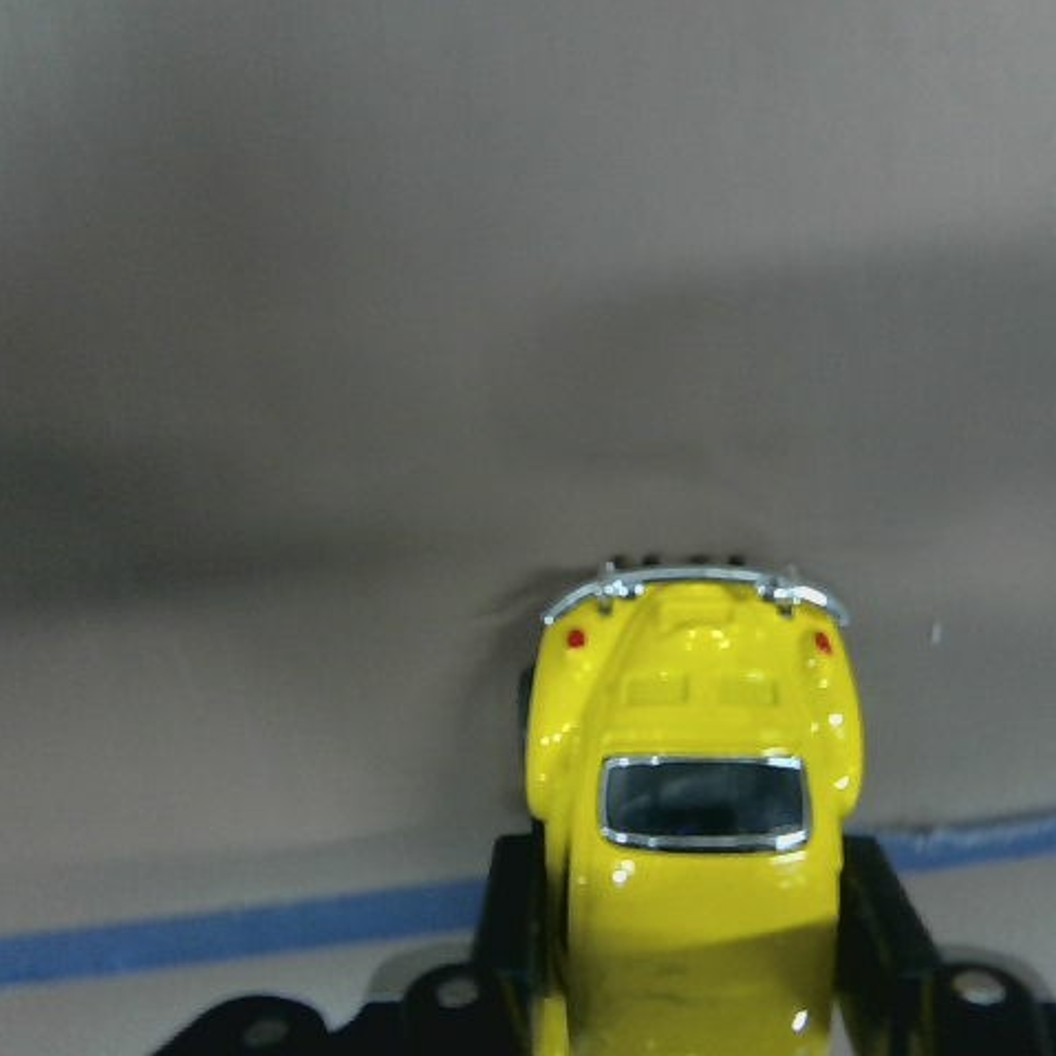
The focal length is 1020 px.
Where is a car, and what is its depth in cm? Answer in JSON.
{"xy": [693, 748], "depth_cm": 12.7}
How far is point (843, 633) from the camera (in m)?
0.163
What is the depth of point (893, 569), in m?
0.160
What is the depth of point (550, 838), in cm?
13.3
